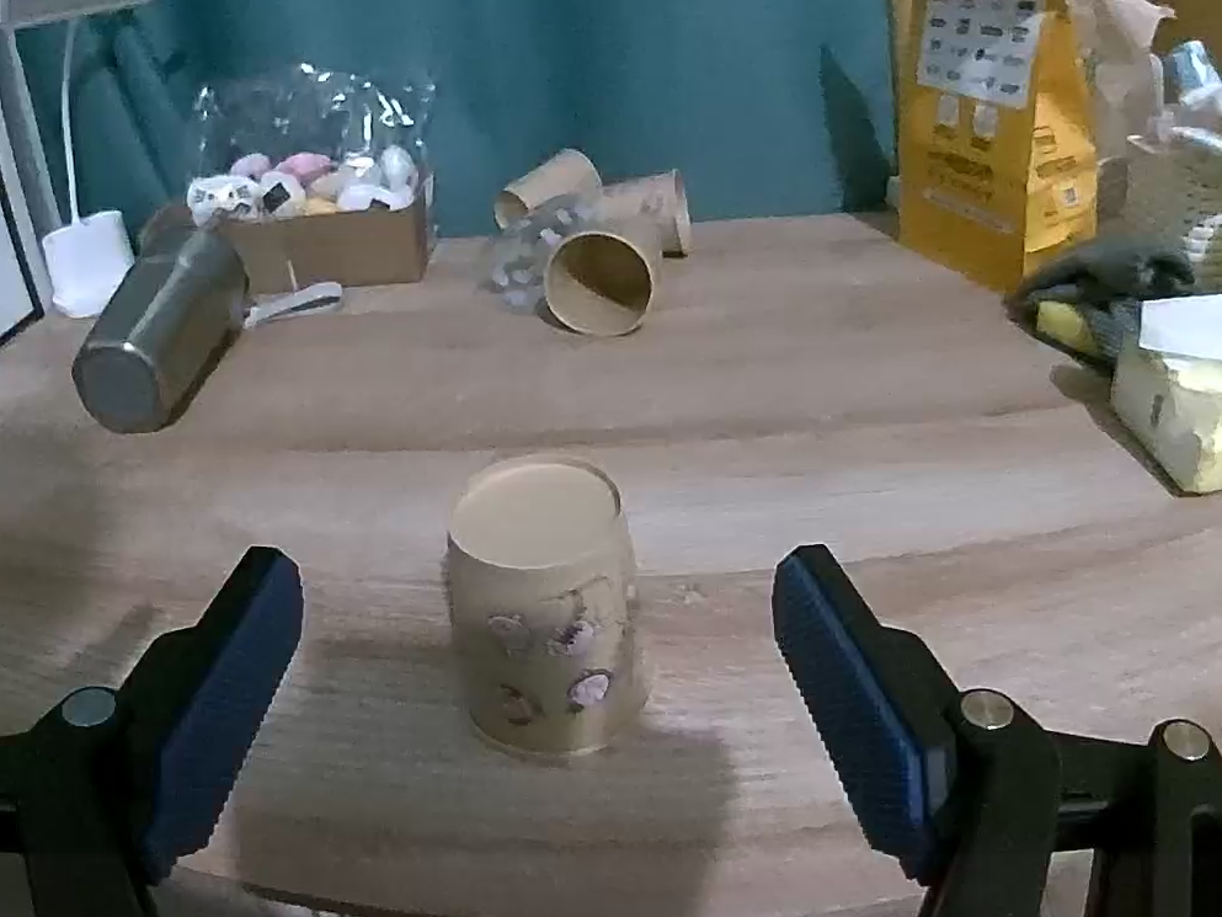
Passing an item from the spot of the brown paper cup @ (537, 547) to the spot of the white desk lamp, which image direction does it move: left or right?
left

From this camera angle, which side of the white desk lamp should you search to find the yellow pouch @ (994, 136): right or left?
right

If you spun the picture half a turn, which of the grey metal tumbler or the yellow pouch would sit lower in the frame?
the yellow pouch

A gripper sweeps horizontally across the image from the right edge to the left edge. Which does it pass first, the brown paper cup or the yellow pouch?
the yellow pouch

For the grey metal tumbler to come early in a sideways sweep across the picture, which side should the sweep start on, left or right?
left

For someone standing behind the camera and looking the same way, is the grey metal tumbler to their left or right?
left

